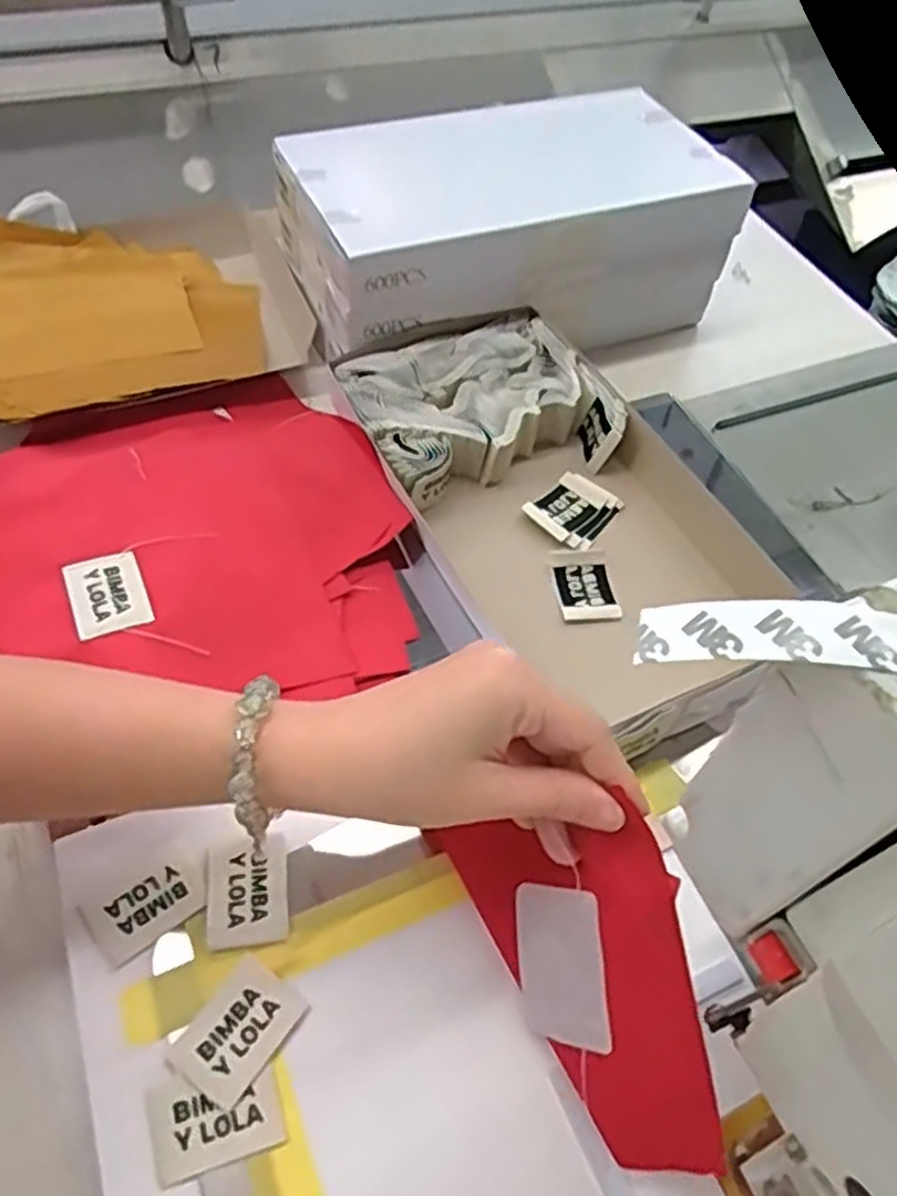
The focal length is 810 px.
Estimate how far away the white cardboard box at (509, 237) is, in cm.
63.5
